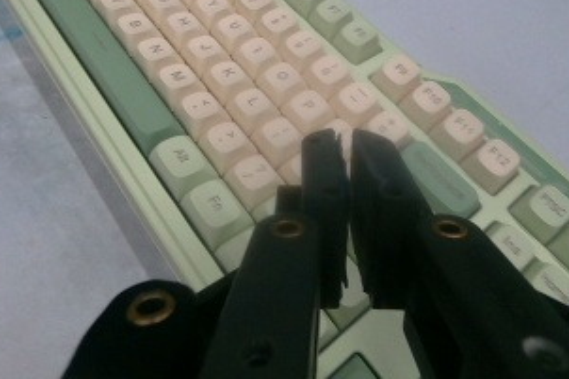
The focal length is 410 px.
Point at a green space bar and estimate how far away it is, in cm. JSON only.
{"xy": [146, 117], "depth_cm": 16.0}
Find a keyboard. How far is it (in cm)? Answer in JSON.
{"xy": [211, 57], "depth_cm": 18.2}
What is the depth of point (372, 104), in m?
0.176
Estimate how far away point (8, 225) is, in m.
0.155
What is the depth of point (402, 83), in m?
0.183
